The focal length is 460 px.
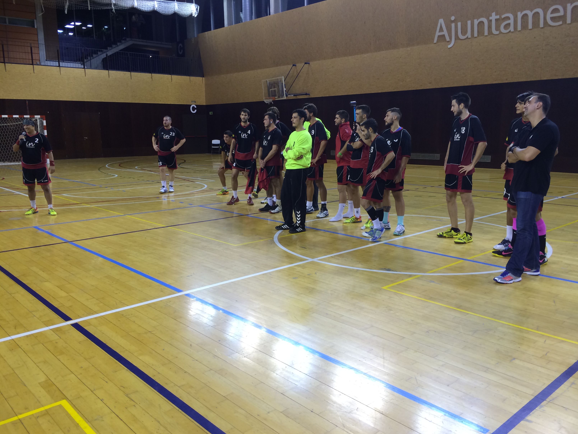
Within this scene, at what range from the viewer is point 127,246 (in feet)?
19.9

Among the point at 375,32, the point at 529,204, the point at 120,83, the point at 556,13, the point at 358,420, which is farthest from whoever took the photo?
the point at 120,83

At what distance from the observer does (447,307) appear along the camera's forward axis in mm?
3893

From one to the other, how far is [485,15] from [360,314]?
14181mm

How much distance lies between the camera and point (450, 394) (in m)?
2.63

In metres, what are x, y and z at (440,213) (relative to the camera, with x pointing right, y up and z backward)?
(2.69, 0.05, -8.10)

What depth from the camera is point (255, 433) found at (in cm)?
232

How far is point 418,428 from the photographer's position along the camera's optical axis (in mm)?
2330

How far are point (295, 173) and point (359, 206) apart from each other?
146 centimetres

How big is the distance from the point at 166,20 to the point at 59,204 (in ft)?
68.2

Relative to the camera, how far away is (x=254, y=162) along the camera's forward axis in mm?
8948

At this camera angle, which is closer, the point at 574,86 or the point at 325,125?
the point at 574,86

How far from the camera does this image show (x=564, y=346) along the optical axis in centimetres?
317

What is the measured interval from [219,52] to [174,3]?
4988mm

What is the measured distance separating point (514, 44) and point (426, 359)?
46.3 ft

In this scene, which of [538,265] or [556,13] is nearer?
[538,265]

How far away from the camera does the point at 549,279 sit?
4.57 m

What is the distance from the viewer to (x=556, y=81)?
13.5 meters

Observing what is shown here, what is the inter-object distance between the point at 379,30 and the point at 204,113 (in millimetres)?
12117

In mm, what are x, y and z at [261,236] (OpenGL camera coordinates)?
(-391, -285, -6544)

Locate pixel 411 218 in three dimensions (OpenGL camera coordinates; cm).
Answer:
(206, -3, -771)

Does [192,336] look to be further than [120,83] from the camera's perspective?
No

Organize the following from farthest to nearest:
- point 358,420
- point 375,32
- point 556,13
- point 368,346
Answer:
point 375,32, point 556,13, point 368,346, point 358,420
